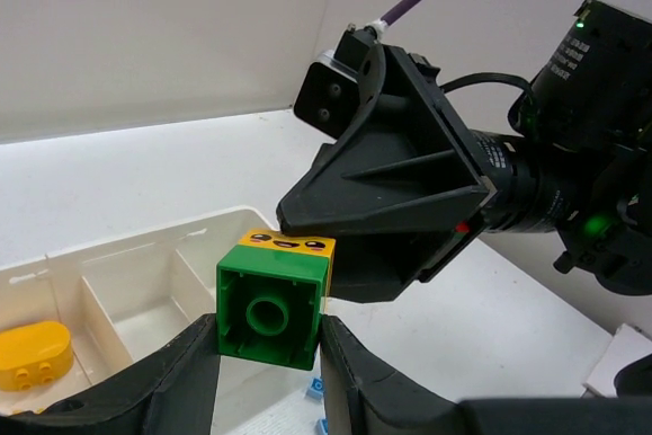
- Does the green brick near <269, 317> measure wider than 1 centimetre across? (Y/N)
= Y.
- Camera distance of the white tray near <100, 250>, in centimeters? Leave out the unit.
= 36.3
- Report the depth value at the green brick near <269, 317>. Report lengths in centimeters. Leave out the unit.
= 14.3
